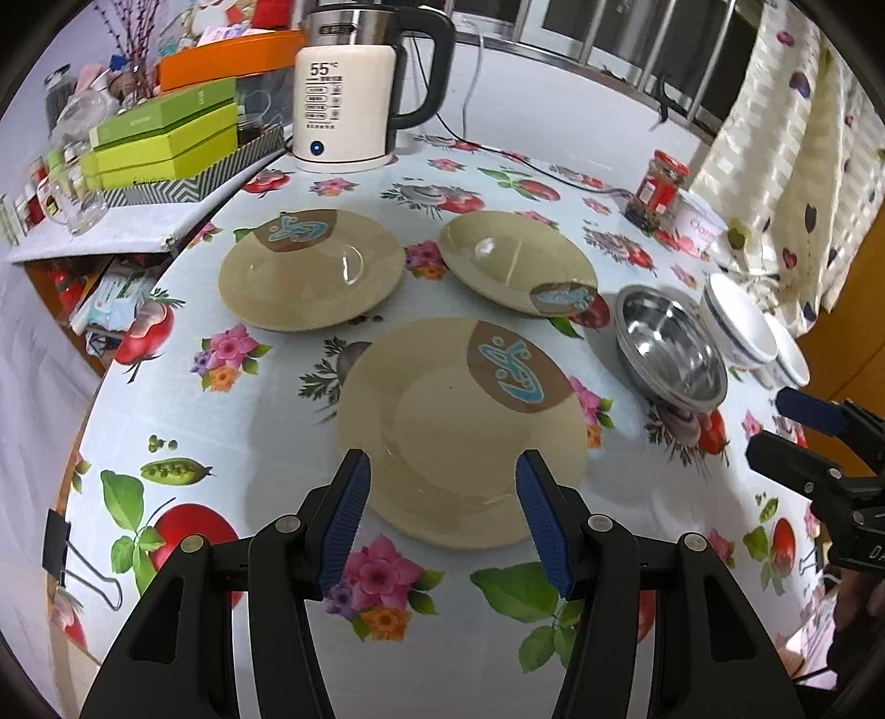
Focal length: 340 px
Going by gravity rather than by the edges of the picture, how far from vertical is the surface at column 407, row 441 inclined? ~88 deg
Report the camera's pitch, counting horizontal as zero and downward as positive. ~52 deg
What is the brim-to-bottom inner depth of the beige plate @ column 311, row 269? ~1.2 centimetres
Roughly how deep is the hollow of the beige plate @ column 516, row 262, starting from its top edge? ~1.5 centimetres
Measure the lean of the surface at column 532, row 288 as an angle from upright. ~72 deg
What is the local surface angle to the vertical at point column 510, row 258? ~84 deg
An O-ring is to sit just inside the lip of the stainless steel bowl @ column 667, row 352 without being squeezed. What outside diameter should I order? ~11.5 centimetres
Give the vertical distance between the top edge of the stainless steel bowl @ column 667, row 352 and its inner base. ~3.8 centimetres
